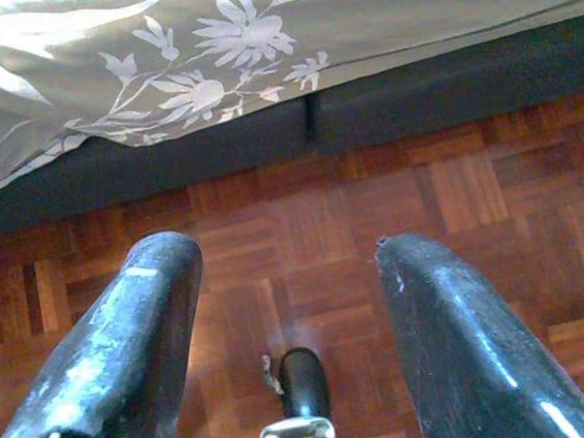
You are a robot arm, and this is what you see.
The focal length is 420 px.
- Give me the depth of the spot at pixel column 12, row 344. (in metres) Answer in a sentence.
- The spot at pixel column 12, row 344 is at a depth of 0.753 m.
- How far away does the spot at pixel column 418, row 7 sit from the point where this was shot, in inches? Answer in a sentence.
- The z-distance from the camera to the spot at pixel column 418, row 7 is 15.7 in.
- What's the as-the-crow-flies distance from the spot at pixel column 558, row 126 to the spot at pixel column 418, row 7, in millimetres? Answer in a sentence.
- The vector from the spot at pixel column 558, row 126 to the spot at pixel column 418, row 7 has a length of 480 mm.
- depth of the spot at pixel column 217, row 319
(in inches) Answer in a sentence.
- The depth of the spot at pixel column 217, row 319 is 28.5 in.
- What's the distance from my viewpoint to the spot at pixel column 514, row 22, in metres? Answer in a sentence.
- The depth of the spot at pixel column 514, row 22 is 0.464 m.
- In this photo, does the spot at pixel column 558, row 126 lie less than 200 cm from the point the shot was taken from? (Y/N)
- Y
